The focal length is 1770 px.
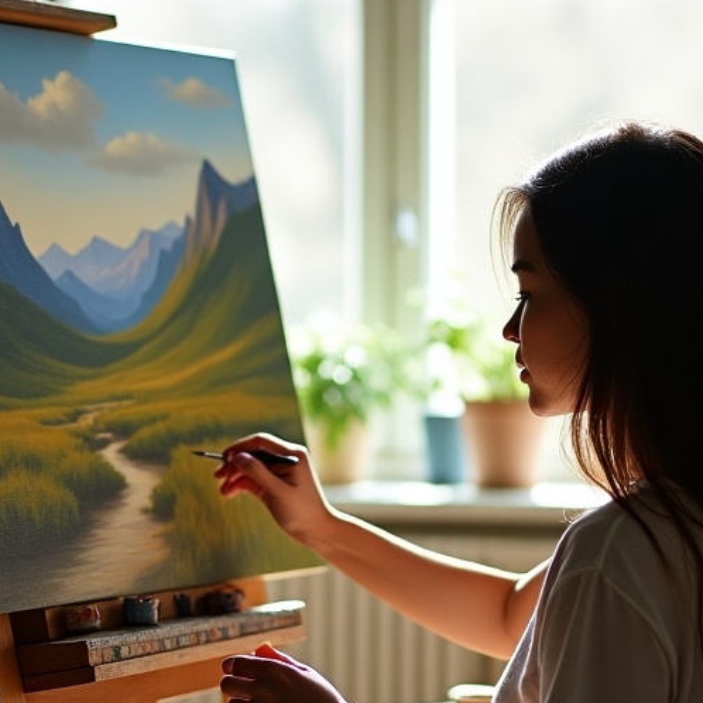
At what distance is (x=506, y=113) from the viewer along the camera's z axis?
318 centimetres

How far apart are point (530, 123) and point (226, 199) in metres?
1.27

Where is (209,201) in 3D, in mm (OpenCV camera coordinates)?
(-158, -168, 1989)

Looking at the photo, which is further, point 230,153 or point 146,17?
point 146,17

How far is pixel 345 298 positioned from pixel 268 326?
3.92 ft

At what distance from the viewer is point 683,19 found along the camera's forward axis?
3.13m

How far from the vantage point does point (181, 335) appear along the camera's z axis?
1.90 meters

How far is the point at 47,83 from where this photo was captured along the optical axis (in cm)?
178

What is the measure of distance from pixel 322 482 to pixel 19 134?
1.40 meters

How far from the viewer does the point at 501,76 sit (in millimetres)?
3173

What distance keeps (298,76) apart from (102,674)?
181cm

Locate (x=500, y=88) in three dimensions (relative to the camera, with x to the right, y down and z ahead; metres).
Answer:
(0.27, -0.47, 3.18)

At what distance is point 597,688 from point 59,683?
1.77ft

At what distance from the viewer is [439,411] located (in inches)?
119

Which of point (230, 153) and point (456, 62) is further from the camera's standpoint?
point (456, 62)

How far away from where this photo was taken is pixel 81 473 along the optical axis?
5.59 feet

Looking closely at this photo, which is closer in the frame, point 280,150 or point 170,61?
point 170,61

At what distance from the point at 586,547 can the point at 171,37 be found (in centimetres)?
212

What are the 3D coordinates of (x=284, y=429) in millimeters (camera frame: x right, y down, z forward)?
(-76, 89, 2010)

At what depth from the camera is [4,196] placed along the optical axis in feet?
5.54

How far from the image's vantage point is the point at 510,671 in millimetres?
1399
